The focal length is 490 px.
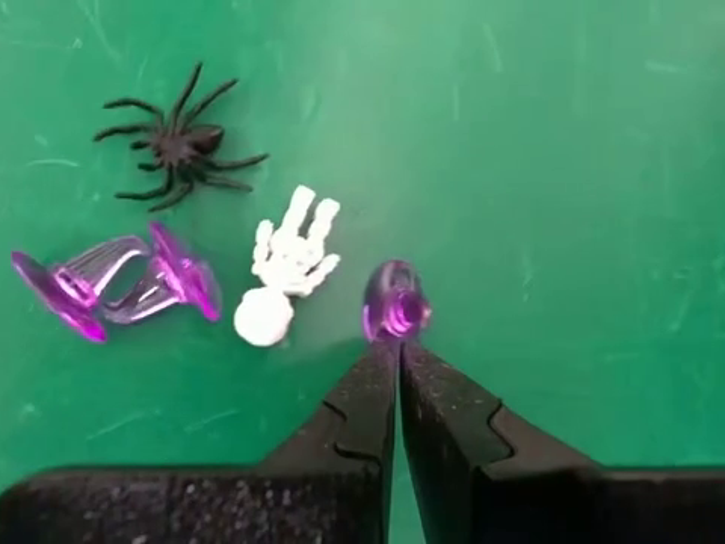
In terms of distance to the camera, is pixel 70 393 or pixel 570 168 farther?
pixel 570 168

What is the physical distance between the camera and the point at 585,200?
0.443 feet

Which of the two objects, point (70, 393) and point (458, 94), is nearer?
point (70, 393)

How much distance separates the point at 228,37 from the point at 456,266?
0.077 meters

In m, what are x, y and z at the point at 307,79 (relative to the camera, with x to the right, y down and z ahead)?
(-0.013, -0.046, 0.117)

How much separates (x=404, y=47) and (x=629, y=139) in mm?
70

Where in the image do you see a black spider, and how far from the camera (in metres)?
[180, 144], 0.108 metres

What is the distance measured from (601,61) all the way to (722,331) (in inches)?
3.39

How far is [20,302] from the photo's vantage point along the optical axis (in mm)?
98

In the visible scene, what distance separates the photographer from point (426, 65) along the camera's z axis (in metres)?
0.126

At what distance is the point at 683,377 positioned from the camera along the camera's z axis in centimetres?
13.9

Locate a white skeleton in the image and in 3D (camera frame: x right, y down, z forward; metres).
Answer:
[284,283], at (-0.017, 0.002, 0.106)

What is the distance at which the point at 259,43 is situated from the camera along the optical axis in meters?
0.115

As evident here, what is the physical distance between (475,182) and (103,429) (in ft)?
0.341

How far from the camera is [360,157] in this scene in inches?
4.70

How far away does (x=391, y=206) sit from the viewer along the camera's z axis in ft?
0.396

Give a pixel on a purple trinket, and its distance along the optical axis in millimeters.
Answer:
(393, 299), 115 millimeters

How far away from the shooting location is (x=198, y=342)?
0.107 metres

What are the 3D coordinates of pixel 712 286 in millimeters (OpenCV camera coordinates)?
(102, 4, 144)

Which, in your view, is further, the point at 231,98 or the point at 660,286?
the point at 660,286
